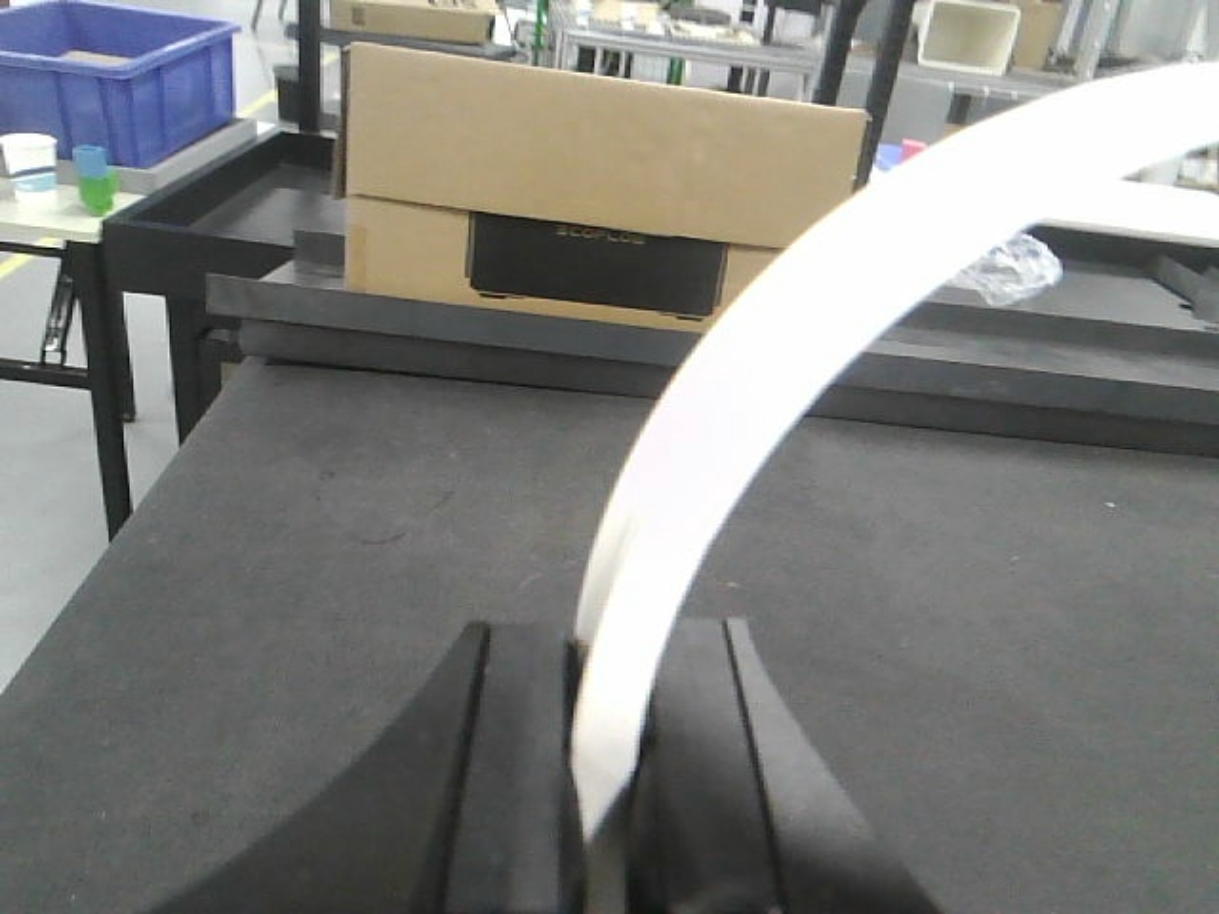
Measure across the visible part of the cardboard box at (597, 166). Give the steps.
Physical span ≈ 22.4 cm
Edges: (577, 317), (609, 78)
Span in the image = √((609 − 577)² + (317 − 78)²) = 241 px
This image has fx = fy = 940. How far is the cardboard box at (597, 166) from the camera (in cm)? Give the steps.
Distance from the camera = focal length × physical span ÷ span in the image = 940 × 22.4 ÷ 241 = 87.4 cm
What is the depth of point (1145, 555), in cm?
82.0
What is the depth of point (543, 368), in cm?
93.7
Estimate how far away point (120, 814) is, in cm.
46.9
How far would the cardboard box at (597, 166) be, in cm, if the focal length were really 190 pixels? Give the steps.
Distance from the camera = focal length × physical span ÷ span in the image = 190 × 22.4 ÷ 241 = 17.7 cm
